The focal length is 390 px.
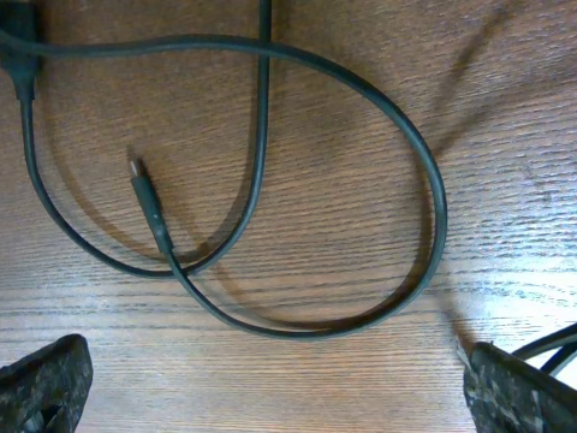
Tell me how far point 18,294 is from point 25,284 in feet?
0.034

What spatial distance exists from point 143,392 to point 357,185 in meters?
0.177

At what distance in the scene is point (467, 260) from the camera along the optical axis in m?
0.152

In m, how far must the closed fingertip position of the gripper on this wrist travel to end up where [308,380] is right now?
0.110

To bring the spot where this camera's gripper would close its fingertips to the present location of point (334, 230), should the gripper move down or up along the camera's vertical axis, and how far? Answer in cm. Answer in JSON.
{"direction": "up", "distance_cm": 2.9}

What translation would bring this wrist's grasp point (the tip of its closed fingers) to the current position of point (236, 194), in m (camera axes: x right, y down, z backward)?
(-0.020, -0.044, -0.068)

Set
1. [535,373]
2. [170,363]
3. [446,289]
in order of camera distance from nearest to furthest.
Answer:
[535,373] < [446,289] < [170,363]

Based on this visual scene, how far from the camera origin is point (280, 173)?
0.156 metres

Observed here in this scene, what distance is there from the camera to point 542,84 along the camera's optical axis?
12.5cm

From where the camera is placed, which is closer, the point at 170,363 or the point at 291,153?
the point at 291,153

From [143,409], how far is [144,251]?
11.1 cm

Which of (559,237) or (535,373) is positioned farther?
(559,237)

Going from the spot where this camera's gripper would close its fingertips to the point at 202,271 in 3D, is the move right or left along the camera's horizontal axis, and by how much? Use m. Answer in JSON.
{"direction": "left", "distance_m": 0.038}

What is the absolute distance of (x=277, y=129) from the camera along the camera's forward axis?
14.9 cm

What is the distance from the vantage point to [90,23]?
0.149 meters

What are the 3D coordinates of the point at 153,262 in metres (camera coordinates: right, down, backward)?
(-0.065, 0.022, -0.187)

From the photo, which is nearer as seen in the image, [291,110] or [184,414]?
[291,110]

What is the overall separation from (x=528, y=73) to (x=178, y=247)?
151 millimetres

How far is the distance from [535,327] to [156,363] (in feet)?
0.605

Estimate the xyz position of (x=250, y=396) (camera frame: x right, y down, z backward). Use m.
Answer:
(-0.020, 0.096, -0.208)

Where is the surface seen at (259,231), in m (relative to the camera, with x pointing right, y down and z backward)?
(-0.013, 0.006, -0.168)

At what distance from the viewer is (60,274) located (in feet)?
0.669

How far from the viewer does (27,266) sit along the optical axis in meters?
0.207

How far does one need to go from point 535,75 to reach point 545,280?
2.99 inches

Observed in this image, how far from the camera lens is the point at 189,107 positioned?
15.3 cm

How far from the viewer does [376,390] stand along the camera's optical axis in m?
0.187

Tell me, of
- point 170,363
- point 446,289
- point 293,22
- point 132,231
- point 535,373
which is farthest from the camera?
point 170,363
